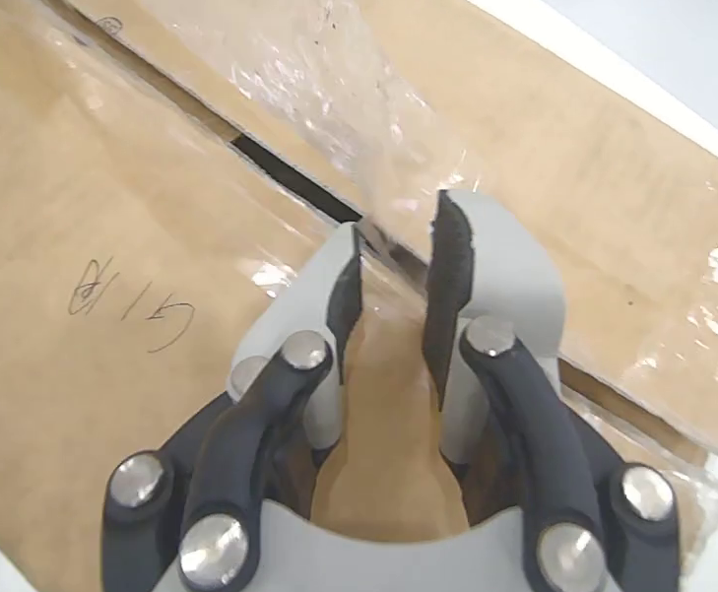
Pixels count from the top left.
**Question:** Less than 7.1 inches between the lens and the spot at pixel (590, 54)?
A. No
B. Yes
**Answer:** A.

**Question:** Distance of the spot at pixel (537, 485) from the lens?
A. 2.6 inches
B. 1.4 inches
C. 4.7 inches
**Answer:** A.

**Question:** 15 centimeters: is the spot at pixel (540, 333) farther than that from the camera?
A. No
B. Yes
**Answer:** A.

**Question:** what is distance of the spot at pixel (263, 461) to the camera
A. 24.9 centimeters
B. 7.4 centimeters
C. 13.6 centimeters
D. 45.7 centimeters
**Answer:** B.

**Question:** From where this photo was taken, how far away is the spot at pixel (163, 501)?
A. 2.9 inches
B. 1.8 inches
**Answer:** A.

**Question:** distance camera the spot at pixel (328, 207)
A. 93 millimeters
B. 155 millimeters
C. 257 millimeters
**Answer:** B.

